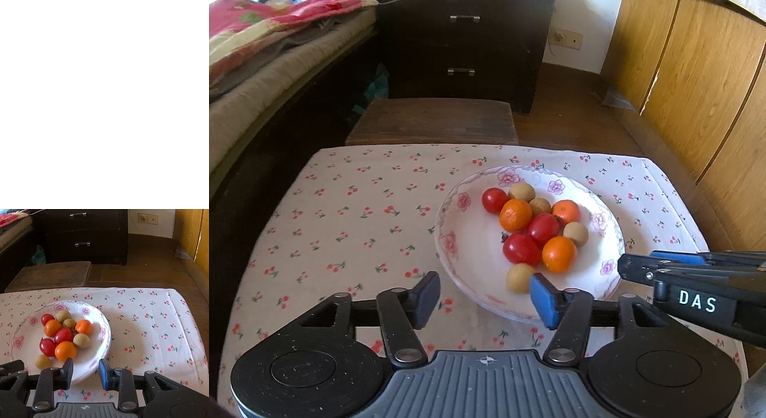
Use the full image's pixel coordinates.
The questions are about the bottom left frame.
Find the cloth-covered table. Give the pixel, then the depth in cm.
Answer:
(153, 328), 28.1 cm

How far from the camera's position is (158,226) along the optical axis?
3.466ft

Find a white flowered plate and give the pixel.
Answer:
(25, 333)

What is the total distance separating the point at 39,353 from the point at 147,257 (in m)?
1.065

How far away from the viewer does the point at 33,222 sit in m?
0.706

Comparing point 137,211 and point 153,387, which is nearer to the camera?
point 153,387

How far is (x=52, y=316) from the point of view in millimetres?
278

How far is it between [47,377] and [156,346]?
22.0 centimetres

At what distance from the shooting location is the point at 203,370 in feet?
0.679

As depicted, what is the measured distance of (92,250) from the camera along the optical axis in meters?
0.877

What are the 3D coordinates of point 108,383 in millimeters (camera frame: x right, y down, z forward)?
(3, 49, 95)

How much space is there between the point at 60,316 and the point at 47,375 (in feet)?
0.670

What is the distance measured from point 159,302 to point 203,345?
14.3cm

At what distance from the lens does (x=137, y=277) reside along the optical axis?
2.856 ft

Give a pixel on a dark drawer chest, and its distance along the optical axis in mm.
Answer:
(84, 230), 778 mm

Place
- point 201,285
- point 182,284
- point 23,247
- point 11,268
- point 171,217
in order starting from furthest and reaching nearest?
1. point 171,217
2. point 182,284
3. point 201,285
4. point 23,247
5. point 11,268

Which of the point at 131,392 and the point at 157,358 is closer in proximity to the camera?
the point at 131,392

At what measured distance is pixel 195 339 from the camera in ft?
0.834

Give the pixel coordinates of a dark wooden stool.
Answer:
(52,273)

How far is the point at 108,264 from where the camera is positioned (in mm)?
964

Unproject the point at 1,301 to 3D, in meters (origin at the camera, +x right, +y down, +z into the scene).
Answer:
(-0.314, -0.045, 0.373)
